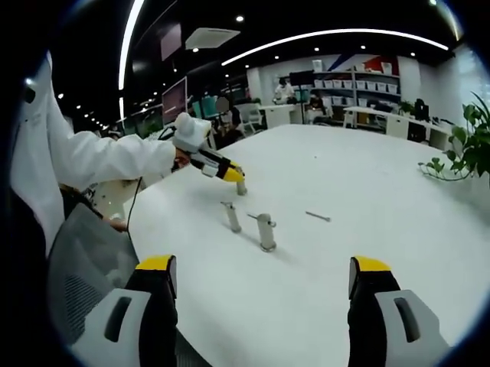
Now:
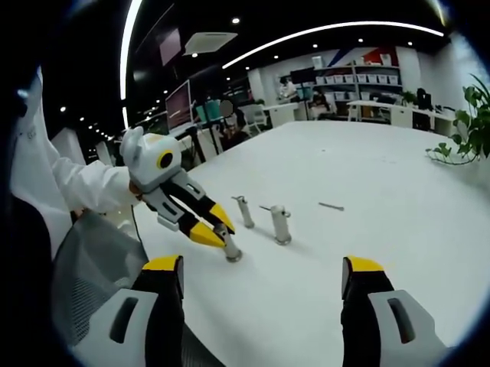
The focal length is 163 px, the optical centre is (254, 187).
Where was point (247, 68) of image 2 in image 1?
[247, 66]
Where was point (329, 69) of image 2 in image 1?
[329, 74]
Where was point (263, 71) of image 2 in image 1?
[263, 70]
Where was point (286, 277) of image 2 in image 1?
[269, 283]
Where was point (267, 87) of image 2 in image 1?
[265, 87]
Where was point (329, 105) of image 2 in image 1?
[326, 108]
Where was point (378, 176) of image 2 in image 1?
[368, 187]
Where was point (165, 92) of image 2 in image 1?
[163, 84]
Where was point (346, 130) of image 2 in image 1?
[340, 137]
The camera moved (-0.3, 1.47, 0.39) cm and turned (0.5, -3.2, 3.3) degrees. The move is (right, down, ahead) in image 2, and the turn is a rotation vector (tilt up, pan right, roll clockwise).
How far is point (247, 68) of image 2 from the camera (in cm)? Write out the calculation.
Same point in image 1: (247, 66)
Lens distortion: too large to triangulate
Depth ≈ 471.1 cm
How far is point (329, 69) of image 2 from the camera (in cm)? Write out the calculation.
Same point in image 1: (329, 74)
Lens distortion: too large to triangulate
Depth ≈ 392.5 cm
